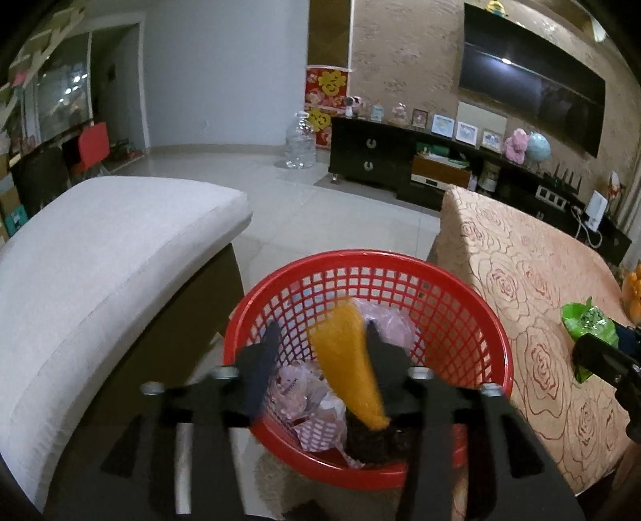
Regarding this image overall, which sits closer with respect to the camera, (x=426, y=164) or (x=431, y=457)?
(x=431, y=457)

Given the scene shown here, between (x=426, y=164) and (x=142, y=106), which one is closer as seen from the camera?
(x=426, y=164)

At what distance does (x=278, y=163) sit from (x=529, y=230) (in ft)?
5.824

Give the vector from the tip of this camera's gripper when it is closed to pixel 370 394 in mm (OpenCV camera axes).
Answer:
(17, 8, -57)

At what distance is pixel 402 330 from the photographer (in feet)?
0.713

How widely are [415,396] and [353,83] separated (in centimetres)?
193.3

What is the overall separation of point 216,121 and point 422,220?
2.133m

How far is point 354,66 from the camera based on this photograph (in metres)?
1.336

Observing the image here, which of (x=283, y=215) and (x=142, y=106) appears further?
(x=142, y=106)

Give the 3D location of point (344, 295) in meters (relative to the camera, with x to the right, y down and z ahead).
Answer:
(0.025, 0.031, 0.259)

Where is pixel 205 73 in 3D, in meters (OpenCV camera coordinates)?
(-1.131, -1.896, 1.687)

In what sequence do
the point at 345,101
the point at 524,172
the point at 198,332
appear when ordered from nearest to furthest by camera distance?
the point at 198,332
the point at 524,172
the point at 345,101

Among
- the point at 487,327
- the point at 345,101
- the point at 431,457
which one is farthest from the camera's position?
the point at 345,101

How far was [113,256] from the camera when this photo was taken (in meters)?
0.256

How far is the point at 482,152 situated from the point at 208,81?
2410 millimetres

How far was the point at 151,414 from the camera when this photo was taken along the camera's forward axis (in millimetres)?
50

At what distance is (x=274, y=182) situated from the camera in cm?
153.2

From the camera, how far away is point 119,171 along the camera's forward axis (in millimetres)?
2128

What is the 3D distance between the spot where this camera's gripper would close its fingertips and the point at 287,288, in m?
0.098

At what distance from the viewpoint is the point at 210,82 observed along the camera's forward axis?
68.67 inches

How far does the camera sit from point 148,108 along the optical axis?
214.4 cm

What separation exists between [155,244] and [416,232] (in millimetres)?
1121

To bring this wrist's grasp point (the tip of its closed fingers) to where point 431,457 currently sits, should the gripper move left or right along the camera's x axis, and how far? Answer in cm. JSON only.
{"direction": "right", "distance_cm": 2.7}

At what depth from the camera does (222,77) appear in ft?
5.522

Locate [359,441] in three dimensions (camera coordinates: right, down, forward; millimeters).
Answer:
(30, 135, 155)

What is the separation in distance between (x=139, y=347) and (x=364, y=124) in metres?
1.414

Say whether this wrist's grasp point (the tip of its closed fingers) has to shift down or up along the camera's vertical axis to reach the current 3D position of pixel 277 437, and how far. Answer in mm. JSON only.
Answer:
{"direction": "down", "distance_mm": 49}
